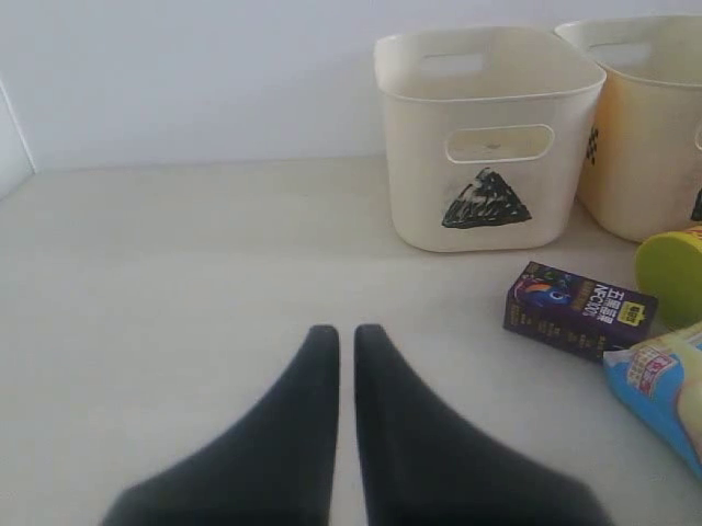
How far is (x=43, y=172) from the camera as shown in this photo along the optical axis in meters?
0.729

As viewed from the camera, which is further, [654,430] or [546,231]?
[546,231]

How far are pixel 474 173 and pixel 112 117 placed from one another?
0.486m

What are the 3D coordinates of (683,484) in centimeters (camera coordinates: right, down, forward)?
(17.7, 13.0, 28.7)

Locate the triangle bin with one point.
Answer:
[482, 143]

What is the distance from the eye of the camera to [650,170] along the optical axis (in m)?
0.441

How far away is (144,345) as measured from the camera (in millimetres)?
416

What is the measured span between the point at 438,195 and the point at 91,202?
42.4 centimetres

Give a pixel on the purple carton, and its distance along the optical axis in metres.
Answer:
[579, 310], 0.360 metres

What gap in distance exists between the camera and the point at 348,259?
49.6cm

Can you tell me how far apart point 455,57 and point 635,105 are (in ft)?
0.815

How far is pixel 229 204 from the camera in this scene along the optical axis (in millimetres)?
609

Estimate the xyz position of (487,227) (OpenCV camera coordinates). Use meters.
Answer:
(0.119, -0.010, 0.462)

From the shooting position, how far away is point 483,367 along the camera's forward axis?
368mm

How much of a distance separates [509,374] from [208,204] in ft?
1.272

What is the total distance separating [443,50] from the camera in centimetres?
61.6

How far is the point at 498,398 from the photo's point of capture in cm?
34.6

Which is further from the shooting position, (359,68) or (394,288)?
(359,68)

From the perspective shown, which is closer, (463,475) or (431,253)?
(463,475)
